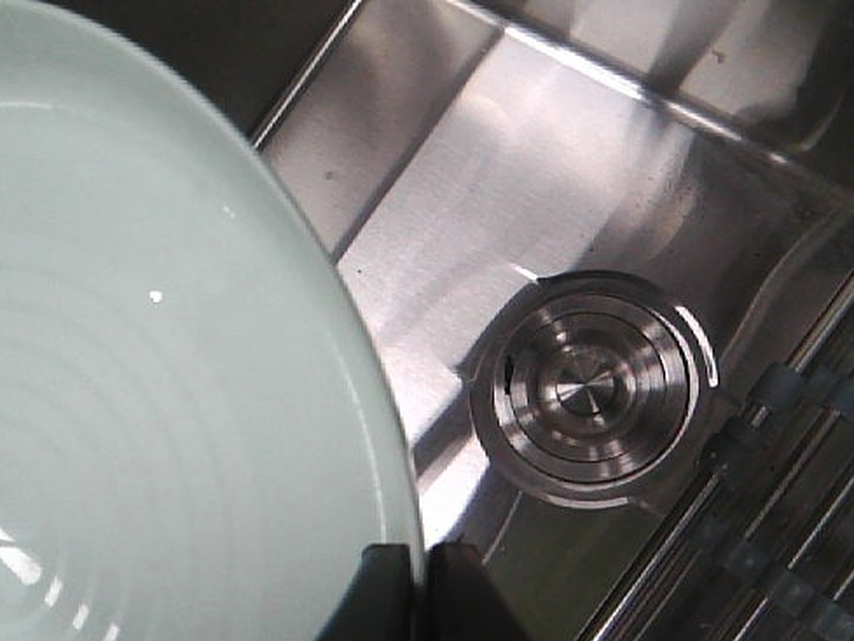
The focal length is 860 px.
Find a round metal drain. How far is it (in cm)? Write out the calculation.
Position in the image: (585, 392)
Edges: (501, 467), (667, 302)
Span in pixels = sqrt((667 - 501)^2 + (467 - 302)^2) = 234 px
Real span ≈ 13.1 cm
Depth = focal length * real span / span in pixels = 860 * 13.1 / 234 = 48.1 cm
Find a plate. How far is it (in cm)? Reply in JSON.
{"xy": [138, 461], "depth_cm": 14.6}
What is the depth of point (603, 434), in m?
0.478
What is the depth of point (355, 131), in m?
0.570
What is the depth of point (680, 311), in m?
0.479
